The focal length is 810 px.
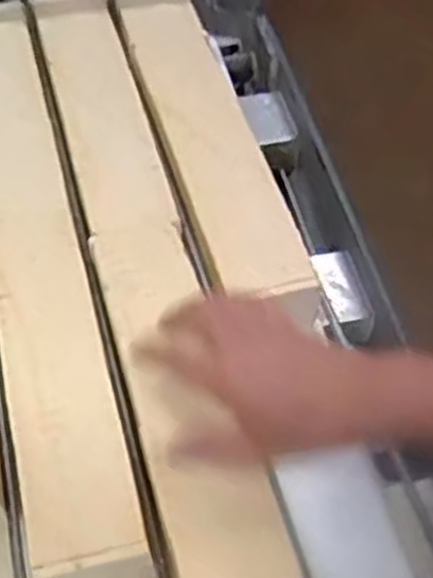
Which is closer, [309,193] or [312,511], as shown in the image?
[312,511]

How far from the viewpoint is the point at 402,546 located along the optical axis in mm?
558

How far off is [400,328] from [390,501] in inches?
6.28

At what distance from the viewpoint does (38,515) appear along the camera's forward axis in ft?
1.70

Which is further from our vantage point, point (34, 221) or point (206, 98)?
point (206, 98)

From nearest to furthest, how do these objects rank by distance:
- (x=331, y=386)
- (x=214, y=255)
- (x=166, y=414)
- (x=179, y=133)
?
1. (x=331, y=386)
2. (x=166, y=414)
3. (x=214, y=255)
4. (x=179, y=133)

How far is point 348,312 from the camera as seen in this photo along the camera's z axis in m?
0.72

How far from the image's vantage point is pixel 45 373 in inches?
23.25

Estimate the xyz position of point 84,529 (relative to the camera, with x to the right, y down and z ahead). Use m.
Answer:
(-0.085, 0.155, 0.507)

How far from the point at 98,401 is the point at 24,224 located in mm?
191

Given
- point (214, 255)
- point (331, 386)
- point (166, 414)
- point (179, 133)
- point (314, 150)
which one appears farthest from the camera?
point (314, 150)

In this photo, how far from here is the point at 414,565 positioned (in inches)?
21.74

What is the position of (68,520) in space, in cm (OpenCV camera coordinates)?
(-9.7, 15.1, 51.4)

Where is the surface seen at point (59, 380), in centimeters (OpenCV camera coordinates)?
(-11.4, 6.7, 58.5)

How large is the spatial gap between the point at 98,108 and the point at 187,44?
0.12 metres

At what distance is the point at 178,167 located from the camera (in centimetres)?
73.4

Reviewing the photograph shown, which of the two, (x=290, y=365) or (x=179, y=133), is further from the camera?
(x=179, y=133)

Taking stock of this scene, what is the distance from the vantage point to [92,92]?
2.605 ft

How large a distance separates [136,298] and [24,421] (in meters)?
0.13

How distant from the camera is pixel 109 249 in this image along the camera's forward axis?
67.3cm

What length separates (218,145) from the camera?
2.432ft

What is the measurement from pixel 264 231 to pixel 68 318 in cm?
18.3

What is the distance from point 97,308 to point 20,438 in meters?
0.13
